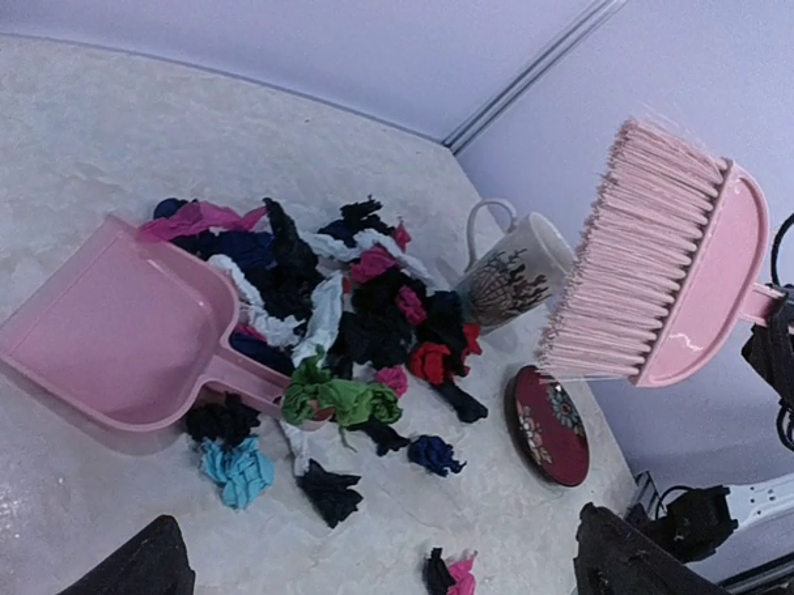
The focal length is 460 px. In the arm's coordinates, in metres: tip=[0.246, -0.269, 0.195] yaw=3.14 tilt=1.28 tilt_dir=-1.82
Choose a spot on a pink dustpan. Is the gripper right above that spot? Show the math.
Pink dustpan: at (123, 334)
Where the gripper would land: (169, 591)
Gap right in the picture ≈ -0.064 m
Gap up in the picture ≈ 0.147 m
Picture right, in the arm's axes = (cos(yaw), sin(yaw)) = (cos(3.14), sin(3.14)) = (-1.000, 0.002)
Picture up, in the arm's axes = (-sin(yaw), cos(yaw)) = (-0.002, -1.000)
Move = gap right * picture right + gap up * picture up = -0.064 * (-1.000, 0.002) + 0.147 * (-0.002, -1.000) = (0.064, -0.147) m
New position = tip + move = (0.246, -0.269) + (0.064, -0.147) = (0.310, -0.416) m
Length of the move = sqrt(0.064^2 + (-0.147)^2) = 0.160 m
Lined up (within 0.02 m)? 0.160 >= 0.02, so no
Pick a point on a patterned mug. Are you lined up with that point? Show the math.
Patterned mug: at (525, 268)
Where the gripper would land: (169, 591)
Gap right in the picture ≈ 0.253 m
Gap up in the picture ≈ 0.317 m
Picture right, in the arm's axes = (cos(yaw), sin(yaw)) = (cos(3.14), sin(3.14)) = (-1.000, 0.002)
Picture up, in the arm's axes = (-sin(yaw), cos(yaw)) = (-0.002, -1.000)
Move = gap right * picture right + gap up * picture up = 0.253 * (-1.000, 0.002) + 0.317 * (-0.002, -1.000) = (-0.254, -0.316) m
New position = tip + move = (0.246, -0.269) + (-0.254, -0.316) = (-0.008, -0.585) m
Length of the move = sqrt((-0.254)^2 + (-0.316)^2) = 0.405 m
Lined up (within 0.02 m)? 0.405 >= 0.02, so no
